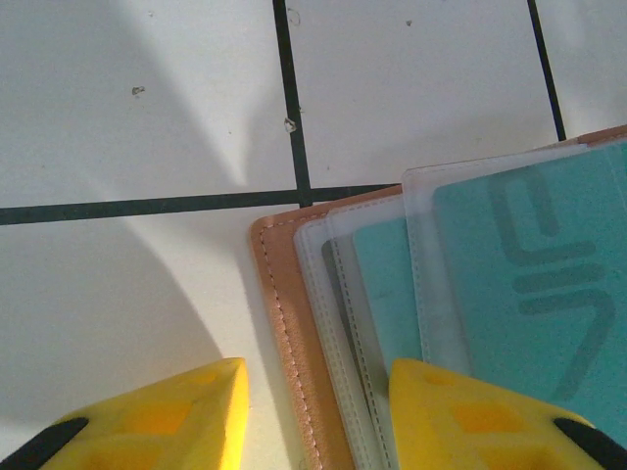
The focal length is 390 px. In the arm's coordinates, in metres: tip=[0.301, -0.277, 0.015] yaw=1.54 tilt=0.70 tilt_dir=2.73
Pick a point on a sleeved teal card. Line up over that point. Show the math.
Sleeved teal card: pixel (382, 245)
Spot straight below the gripper: (310, 374)
Offset right in the image ≈ 0.018 m
Offset up in the image ≈ 0.034 m
Image right, in the arm's axes = (cos(yaw), sin(yaw)) = (cos(1.54), sin(1.54)) = (0.031, 1.000)
Image up, in the arm's axes = (-sin(yaw), cos(yaw)) = (-1.000, 0.031)
Move = offset right × image right + offset up × image up = 0.018 × (0.031, 1.000) + 0.034 × (-1.000, 0.031) = (-0.033, 0.019) m
Goal = tip + move = (0.301, -0.277) + (-0.033, 0.019) = (0.268, -0.258) m
Distance to move = √((-0.033)² + 0.019²) = 0.038 m
Lined up already (within 0.02 m)? 0.038 ≥ 0.02, so no
